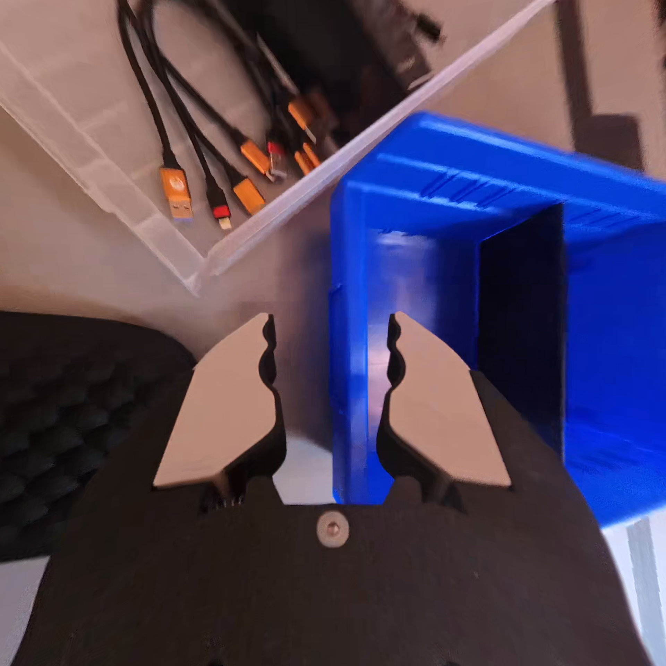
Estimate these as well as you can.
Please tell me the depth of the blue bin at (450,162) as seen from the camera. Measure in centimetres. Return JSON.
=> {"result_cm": 14.9}
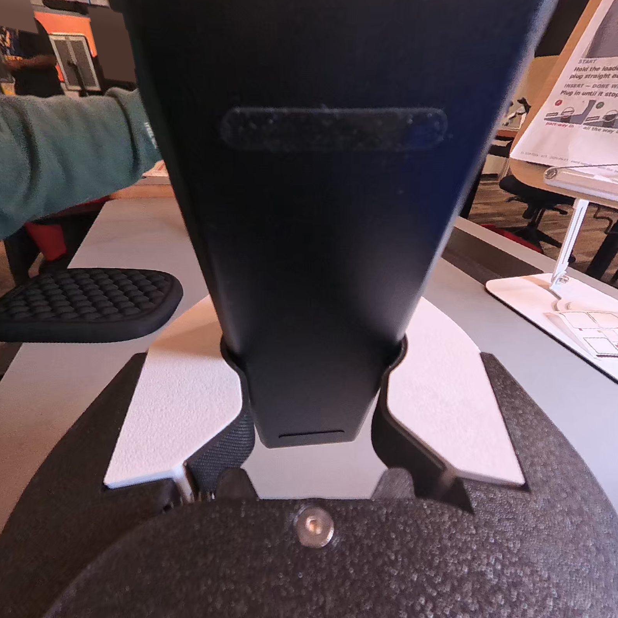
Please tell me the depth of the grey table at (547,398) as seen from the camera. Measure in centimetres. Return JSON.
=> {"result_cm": 28.0}
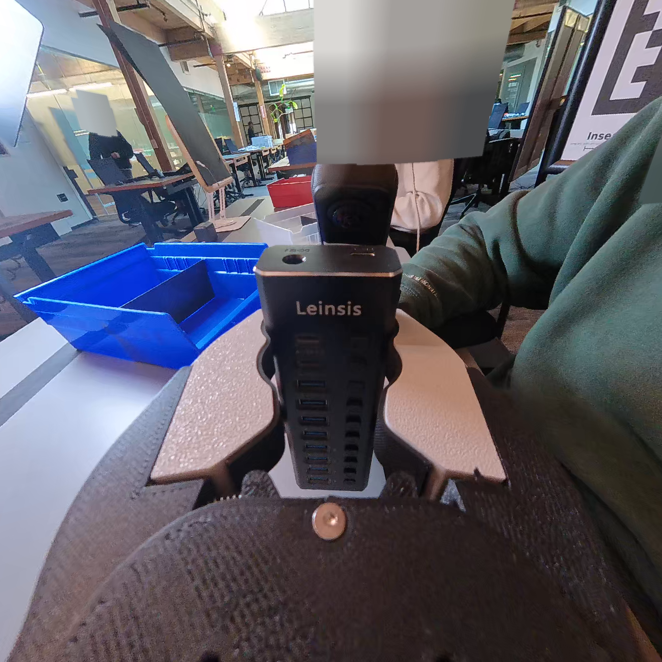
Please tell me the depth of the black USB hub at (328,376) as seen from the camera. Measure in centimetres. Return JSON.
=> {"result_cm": 11.8}
